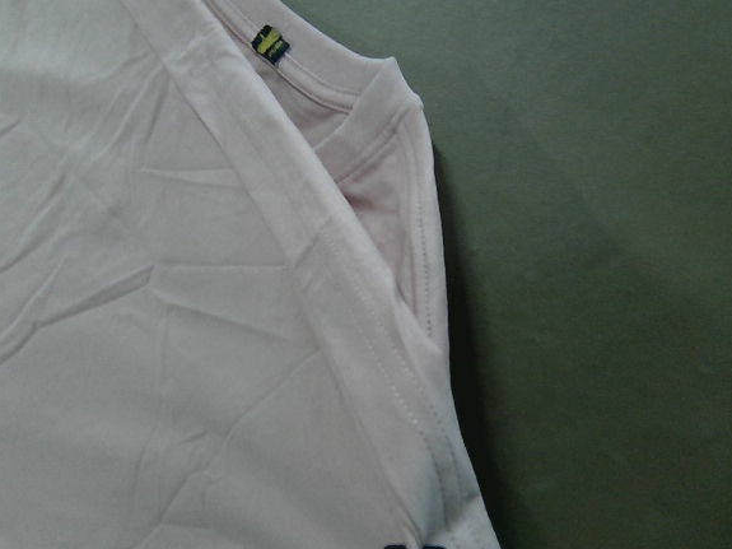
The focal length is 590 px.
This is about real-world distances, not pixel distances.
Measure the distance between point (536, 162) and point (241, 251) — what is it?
0.421 feet

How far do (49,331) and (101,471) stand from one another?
0.237 ft

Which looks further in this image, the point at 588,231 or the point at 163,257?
the point at 163,257

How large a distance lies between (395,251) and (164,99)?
0.141 m

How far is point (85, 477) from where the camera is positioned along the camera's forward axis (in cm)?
27.1

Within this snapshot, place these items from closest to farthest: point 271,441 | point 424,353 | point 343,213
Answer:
point 424,353 < point 343,213 < point 271,441

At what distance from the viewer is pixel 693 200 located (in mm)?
207

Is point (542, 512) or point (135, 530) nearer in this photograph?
point (542, 512)

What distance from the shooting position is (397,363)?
0.177 meters

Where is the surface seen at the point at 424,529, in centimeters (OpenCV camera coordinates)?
(1.5, 6.6, 15.4)

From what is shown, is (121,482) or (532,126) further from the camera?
(121,482)

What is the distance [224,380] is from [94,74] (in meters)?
0.166

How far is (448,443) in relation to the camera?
0.532ft

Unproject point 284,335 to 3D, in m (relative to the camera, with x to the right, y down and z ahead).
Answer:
(-0.034, 0.026, 0.247)

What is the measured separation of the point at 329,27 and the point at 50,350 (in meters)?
0.200

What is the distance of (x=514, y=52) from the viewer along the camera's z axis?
22.9cm

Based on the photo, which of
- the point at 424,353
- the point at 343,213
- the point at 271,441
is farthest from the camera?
the point at 271,441

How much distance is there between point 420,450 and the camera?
0.161 m

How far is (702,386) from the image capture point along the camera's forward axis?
0.202m

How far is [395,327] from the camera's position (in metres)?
0.183

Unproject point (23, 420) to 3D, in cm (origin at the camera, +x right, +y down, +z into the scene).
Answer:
(-16.6, 7.1, 28.5)

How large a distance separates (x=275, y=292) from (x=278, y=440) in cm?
6.0

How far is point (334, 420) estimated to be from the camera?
9.02 inches
